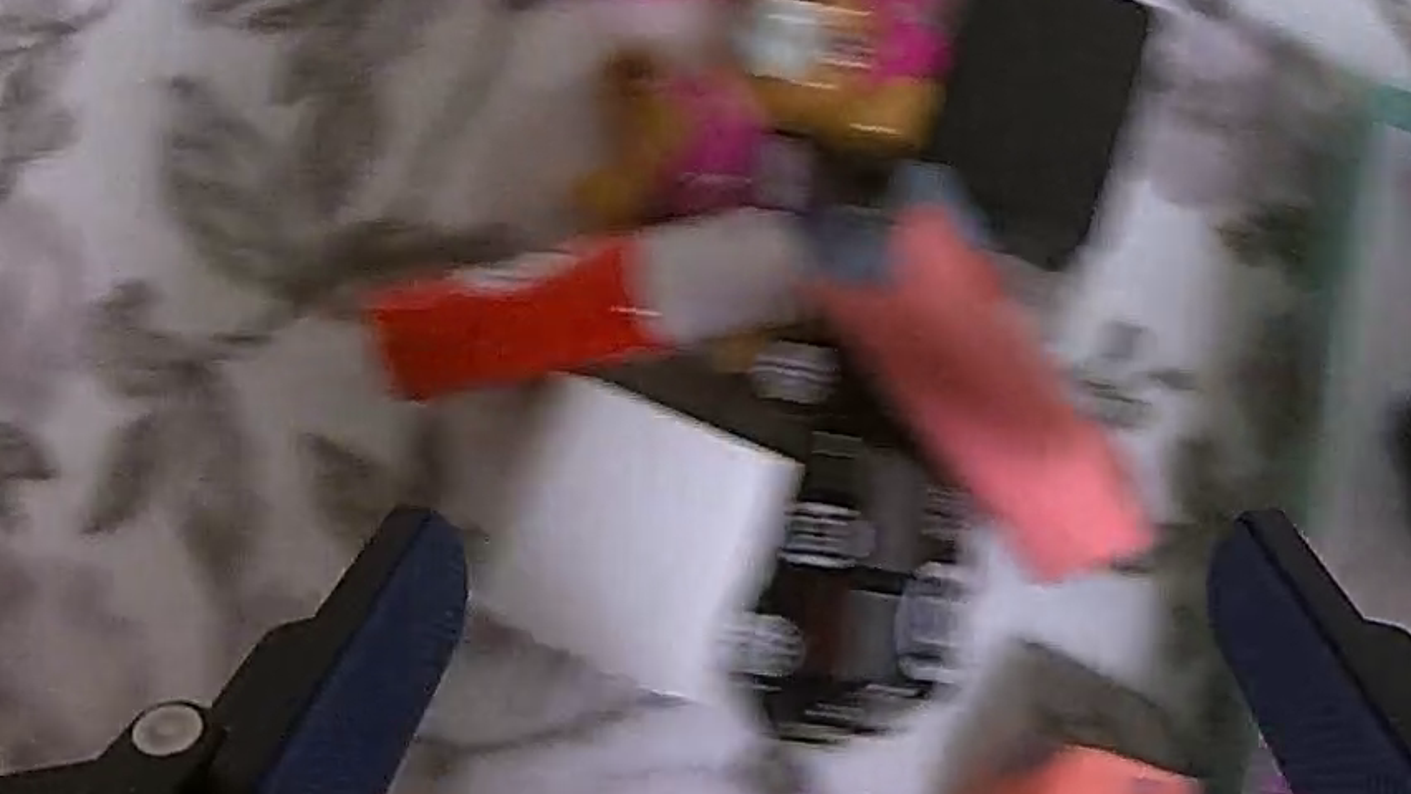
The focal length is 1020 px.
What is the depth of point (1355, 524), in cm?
18.7
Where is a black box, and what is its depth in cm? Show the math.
Position in the image: (1042, 100)
Edges: (946, 82), (1122, 145)
Apparent size = sqrt((1122 - 946)**2 + (145 - 82)**2) = 187 px
Real size ~ 3.5 cm
Depth = focal length * real size / apparent size = 1020 * 3.5 / 187 = 19.1 cm
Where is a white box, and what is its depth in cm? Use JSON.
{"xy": [645, 539], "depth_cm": 15.1}
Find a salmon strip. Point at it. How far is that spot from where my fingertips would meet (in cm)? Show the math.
Where the fingertips would meet: pixel (829, 510), depth ~ 13.1 cm
Salmon strip: pixel (984, 406), depth ~ 14.5 cm
Forward = object depth - fingertip depth = 14.5 - 13.1 = 1.4 cm
Right of the fingertips ~ 2.2 cm
Down from the fingertips ~ -1.1 cm
Straight-line distance = sqrt(forward**2 + right**2 + down**2) = sqrt(1.4**2 + 2.2**2 + (-1.1)**2) = 2.8 cm
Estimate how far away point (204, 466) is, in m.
0.165
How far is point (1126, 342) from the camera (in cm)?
19.8
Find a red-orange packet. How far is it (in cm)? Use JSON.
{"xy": [504, 324], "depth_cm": 15.9}
